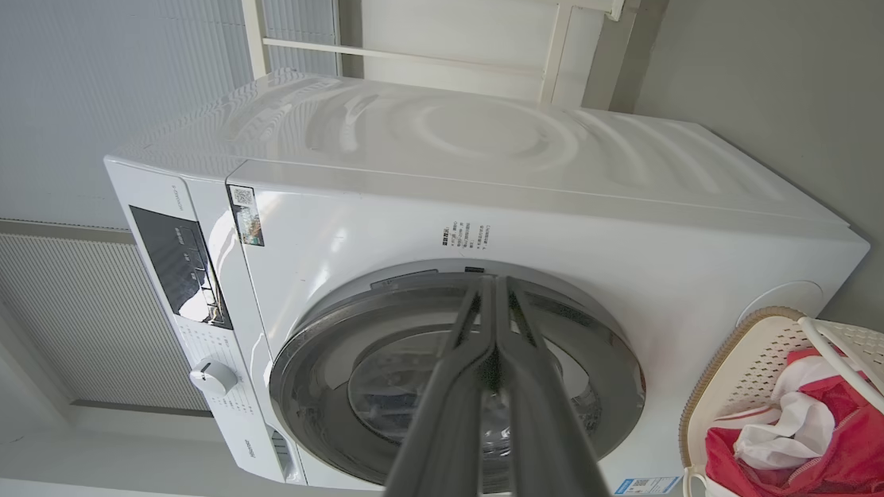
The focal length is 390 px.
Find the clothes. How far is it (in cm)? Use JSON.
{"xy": [849, 455], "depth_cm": 37.5}
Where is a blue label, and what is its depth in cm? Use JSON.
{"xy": [647, 484], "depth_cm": 71.1}
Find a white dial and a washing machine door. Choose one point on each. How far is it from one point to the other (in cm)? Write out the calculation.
White dial: pixel (211, 377), depth ≈ 53.3 cm
Washing machine door: pixel (611, 383), depth ≈ 49.0 cm
Difference in the image plane ≈ 54.3 cm
Depth difference = 53.3 - 49.0 = 4.3 cm
Distance = √(difference in the image plane² + depth difference²) = √(54.3² + 4.3²) = 54.5 cm
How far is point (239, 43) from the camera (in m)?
1.132
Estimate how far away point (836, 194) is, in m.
0.479
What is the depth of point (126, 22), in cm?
109.3
